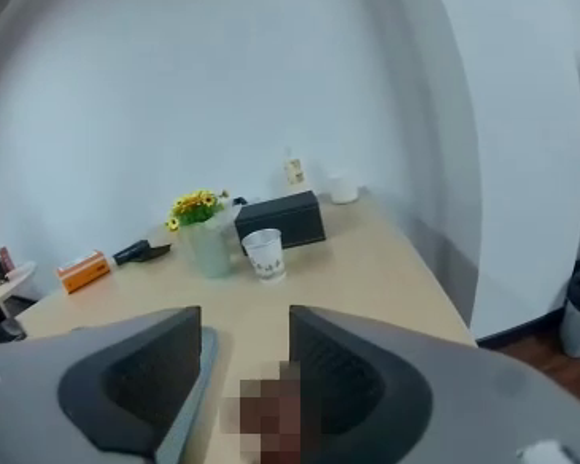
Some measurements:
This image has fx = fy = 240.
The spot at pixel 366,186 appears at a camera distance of 953 millimeters.
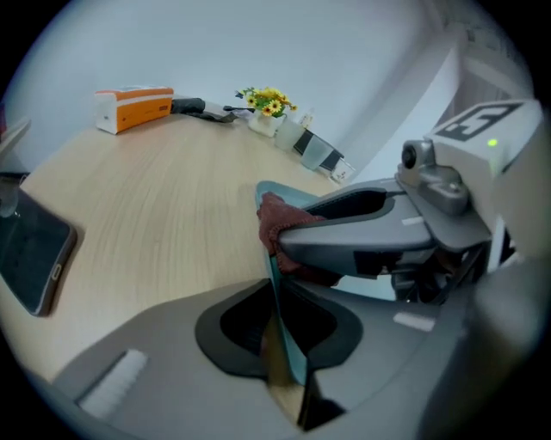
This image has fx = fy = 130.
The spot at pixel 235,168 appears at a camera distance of 202 millimeters.
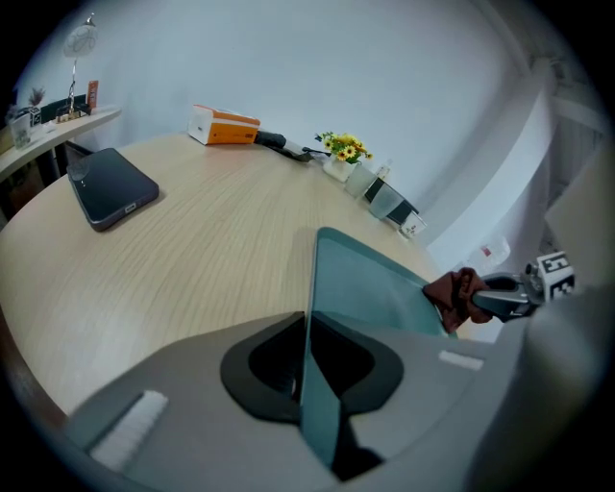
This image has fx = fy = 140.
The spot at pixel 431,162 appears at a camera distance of 731 millimeters.
